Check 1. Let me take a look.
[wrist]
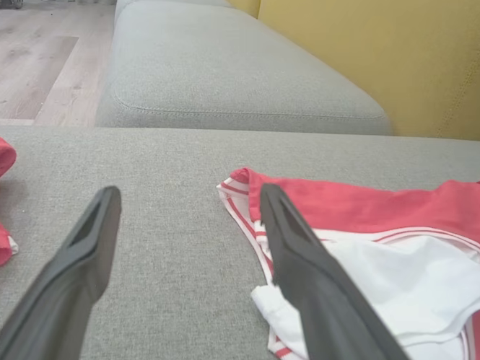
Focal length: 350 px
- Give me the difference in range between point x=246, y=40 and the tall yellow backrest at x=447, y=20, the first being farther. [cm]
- 28.3 cm behind.
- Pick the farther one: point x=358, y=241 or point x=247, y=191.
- The more distant is point x=247, y=191.
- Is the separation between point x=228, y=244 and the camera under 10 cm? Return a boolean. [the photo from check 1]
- False
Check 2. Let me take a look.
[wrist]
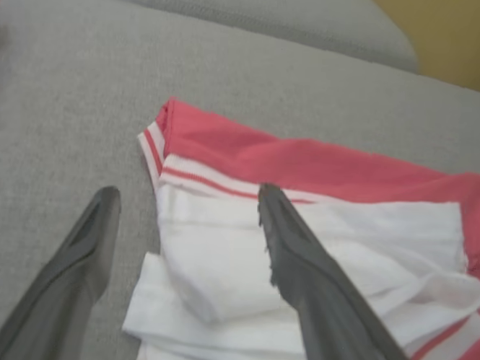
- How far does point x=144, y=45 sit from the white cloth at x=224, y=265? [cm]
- About 20.4 cm, straight-line.
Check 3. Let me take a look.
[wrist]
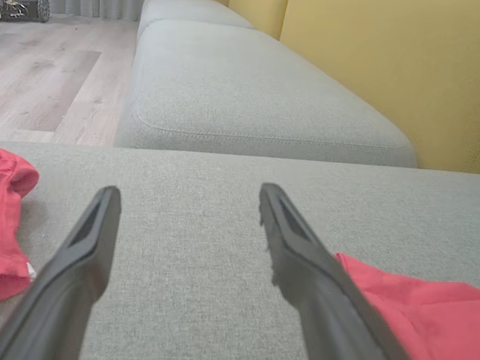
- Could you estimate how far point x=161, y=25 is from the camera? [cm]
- Maybe 131.4 cm.
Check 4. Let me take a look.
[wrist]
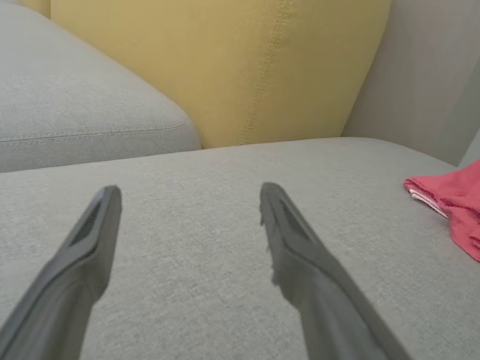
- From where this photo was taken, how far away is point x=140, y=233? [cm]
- The camera is 22.4 cm from point x=140, y=233.
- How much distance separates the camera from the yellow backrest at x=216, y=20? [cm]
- Around 58.1 cm.
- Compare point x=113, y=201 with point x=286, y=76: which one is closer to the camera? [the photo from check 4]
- Point x=113, y=201 is closer to the camera.
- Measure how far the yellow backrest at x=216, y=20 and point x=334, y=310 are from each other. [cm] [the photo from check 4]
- ~59.2 cm
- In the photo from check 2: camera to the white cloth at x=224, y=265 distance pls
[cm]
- Looks like 14.4 cm.
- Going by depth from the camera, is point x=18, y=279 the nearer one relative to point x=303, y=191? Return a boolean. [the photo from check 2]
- True
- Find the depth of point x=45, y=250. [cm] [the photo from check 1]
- Maybe 23.3 cm.
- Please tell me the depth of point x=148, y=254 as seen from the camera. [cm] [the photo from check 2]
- Its depth is about 14.8 cm.
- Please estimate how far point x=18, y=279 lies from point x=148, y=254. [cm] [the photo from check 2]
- approx 5.2 cm
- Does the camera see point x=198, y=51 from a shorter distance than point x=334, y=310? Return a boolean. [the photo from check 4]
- False
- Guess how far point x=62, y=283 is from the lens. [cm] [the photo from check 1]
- Estimated at 6.9 cm.
